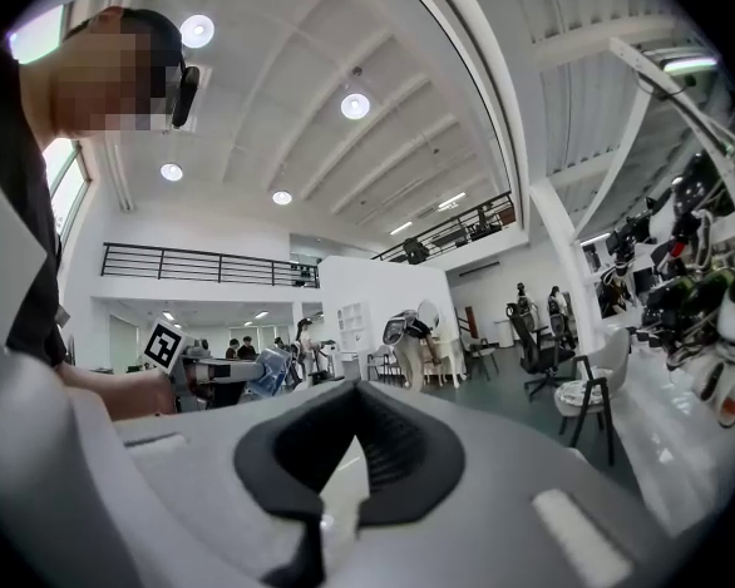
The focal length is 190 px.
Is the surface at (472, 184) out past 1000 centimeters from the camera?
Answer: No.
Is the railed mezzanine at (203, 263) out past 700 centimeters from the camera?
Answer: No.
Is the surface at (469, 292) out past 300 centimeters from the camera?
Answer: Yes.
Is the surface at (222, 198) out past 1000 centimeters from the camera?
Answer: No.
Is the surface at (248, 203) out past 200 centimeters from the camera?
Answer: Yes.
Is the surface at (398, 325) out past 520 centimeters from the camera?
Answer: No.
